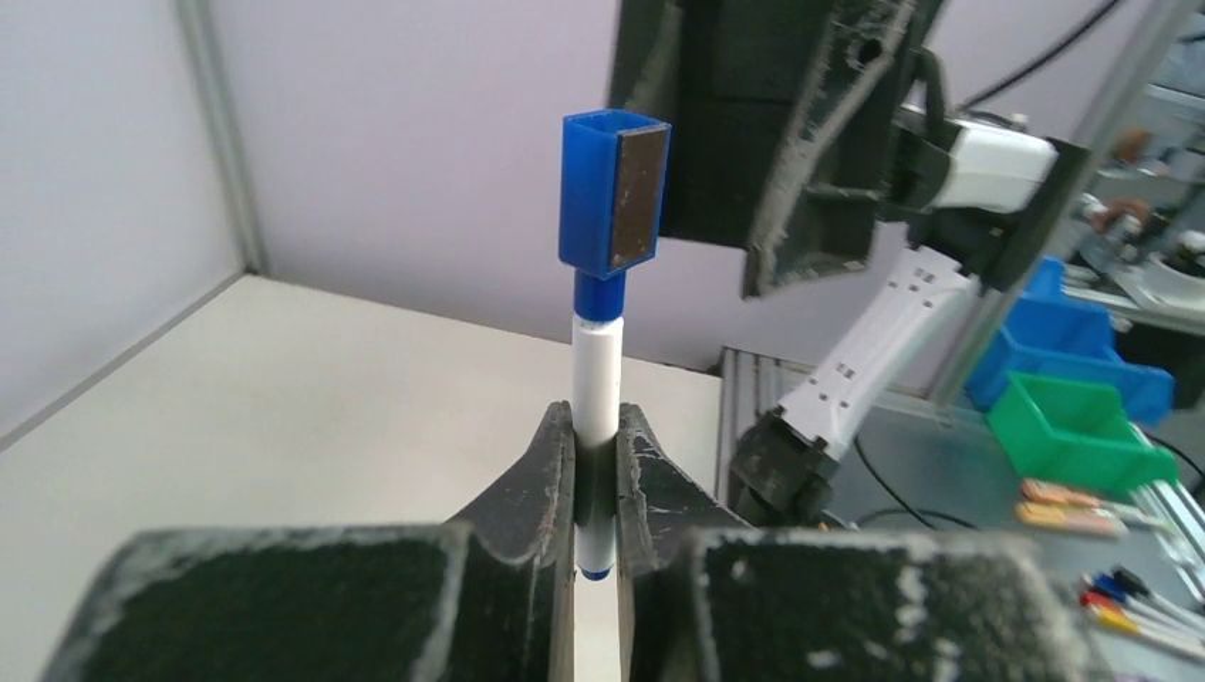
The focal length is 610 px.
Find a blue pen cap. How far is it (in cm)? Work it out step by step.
Location: (613, 141)
Endpoints: (611, 276), (617, 110)
Apparent size = sqrt((617 - 611)^2 + (276 - 110)^2) = 166 px
Real size ≈ 2.6 cm
Depth = focal length * real size / apparent size = 610 * 2.6 / 166 = 9.6 cm
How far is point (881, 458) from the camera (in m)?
0.747
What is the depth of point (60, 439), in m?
0.622
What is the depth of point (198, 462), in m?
0.619
